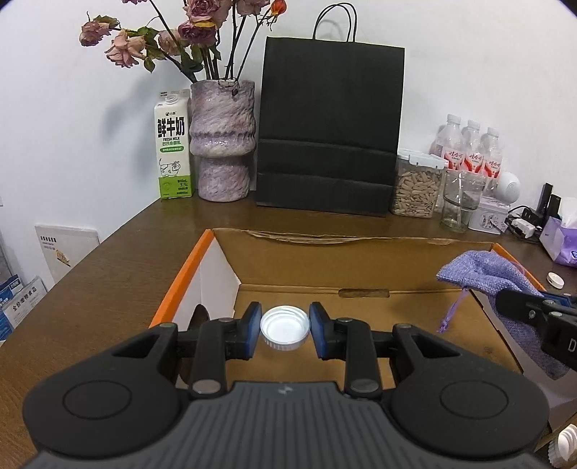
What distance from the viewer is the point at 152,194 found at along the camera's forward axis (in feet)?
2.192

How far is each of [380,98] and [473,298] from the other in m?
0.360

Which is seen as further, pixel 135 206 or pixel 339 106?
pixel 135 206

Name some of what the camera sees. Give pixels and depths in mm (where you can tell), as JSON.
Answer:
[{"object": "black paper bag", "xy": [328, 129], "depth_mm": 453}, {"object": "pouch", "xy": [483, 268], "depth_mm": 175}, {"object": "open cardboard box", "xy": [346, 249], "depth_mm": 267}, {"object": "white screw cap", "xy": [285, 325], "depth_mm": 132}, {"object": "glass", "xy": [459, 198]}, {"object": "seed jar", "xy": [416, 184], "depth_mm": 478}]

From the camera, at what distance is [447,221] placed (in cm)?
47.5

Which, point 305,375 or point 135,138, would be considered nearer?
point 305,375

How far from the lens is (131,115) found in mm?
568

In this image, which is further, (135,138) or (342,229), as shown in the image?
(135,138)

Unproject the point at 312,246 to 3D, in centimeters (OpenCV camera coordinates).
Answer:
(2.6, 0.5, 26.6)

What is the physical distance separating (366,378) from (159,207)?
1.742 feet

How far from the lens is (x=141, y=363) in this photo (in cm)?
6.4

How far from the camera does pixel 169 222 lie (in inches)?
17.47

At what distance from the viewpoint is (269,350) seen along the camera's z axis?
21.8 centimetres

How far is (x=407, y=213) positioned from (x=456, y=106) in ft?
0.993

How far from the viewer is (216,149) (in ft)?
1.539

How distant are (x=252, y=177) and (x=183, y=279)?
0.420m

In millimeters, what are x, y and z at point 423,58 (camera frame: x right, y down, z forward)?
(310, -413, 443)

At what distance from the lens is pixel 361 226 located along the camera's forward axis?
1.529 ft
